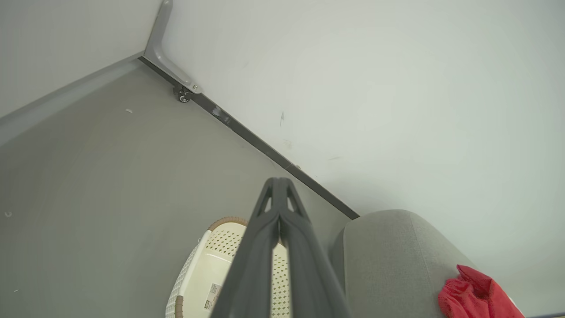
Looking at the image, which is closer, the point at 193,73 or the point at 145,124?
the point at 145,124

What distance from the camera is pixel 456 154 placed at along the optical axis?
2.432ft

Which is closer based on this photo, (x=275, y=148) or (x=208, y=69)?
(x=208, y=69)

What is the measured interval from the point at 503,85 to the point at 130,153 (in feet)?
3.47

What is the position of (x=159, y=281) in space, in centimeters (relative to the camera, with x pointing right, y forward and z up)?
(-26.0, 44.2, -23.7)

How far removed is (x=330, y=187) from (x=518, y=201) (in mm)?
742

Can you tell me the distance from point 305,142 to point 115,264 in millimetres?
674

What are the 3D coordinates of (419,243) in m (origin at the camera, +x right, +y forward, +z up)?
(0.372, 0.569, -0.201)

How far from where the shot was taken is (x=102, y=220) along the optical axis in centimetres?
43.5

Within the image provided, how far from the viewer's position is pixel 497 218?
2.860ft

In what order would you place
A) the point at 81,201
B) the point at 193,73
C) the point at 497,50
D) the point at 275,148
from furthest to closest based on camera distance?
the point at 275,148
the point at 193,73
the point at 497,50
the point at 81,201

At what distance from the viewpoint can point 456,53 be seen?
56.7 centimetres

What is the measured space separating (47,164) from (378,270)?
81.8cm

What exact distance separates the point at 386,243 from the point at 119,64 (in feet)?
3.04

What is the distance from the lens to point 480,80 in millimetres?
590

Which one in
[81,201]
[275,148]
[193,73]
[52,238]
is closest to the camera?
[52,238]

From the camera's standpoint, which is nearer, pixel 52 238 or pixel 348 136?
pixel 52 238

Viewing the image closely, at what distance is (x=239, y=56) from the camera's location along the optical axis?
68.8 cm

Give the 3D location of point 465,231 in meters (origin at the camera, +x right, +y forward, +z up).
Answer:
(0.850, 0.954, -0.286)

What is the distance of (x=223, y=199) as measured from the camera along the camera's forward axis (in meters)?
0.66

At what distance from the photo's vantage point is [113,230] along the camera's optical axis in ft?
1.44

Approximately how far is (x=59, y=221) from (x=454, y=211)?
128.2 cm

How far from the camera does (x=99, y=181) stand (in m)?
0.47
